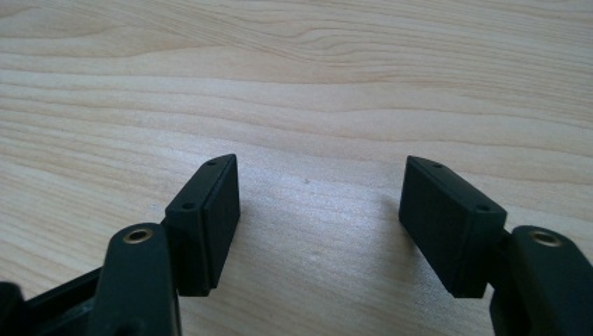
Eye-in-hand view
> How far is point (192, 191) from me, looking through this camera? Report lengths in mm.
73 mm.
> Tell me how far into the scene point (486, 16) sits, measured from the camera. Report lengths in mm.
164 mm.
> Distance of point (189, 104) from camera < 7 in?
Yes.
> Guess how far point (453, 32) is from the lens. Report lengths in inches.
6 in.
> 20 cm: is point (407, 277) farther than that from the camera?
No.
